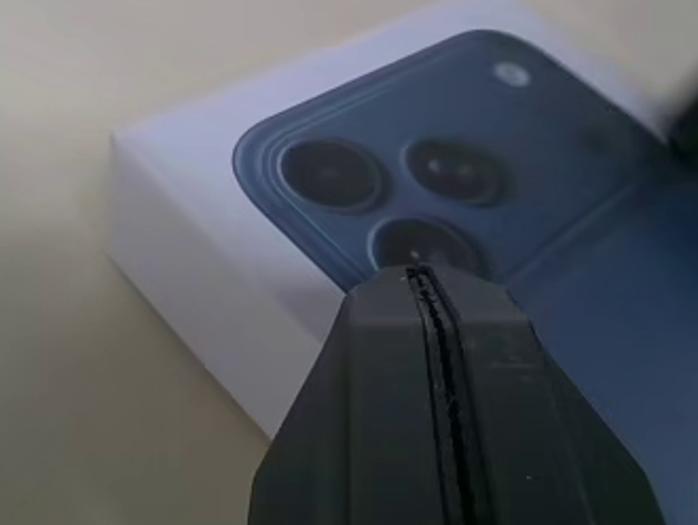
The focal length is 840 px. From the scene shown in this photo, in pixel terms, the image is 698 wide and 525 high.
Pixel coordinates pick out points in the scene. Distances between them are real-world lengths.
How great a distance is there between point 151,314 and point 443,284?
5.5 centimetres

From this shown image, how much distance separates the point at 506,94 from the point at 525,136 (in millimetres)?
11

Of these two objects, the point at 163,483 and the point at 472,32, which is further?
the point at 472,32

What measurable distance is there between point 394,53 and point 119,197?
57mm

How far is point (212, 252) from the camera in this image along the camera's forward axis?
0.116m

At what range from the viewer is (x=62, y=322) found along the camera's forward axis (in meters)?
0.126

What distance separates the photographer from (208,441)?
12.1cm

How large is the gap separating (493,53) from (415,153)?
0.113 feet

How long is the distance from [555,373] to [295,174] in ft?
0.205

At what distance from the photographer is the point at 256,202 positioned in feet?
0.395

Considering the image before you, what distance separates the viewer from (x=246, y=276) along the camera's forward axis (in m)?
0.113

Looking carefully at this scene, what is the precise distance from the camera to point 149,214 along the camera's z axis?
0.405 ft

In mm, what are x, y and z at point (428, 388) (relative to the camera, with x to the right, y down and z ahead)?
(7, 11, 71)

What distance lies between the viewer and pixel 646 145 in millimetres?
154

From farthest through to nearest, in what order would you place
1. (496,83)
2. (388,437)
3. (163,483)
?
(496,83)
(163,483)
(388,437)

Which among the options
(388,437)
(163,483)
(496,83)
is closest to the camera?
(388,437)

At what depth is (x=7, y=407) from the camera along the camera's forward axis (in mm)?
116

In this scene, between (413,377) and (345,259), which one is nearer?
(413,377)

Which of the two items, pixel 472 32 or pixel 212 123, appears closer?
pixel 212 123

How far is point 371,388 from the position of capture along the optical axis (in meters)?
0.071

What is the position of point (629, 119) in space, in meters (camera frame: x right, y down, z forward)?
(0.053, -0.027, 0.156)

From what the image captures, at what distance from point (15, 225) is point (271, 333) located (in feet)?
0.169

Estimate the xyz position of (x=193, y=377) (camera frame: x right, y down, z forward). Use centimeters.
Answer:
(-2.3, 1.7, 12.7)
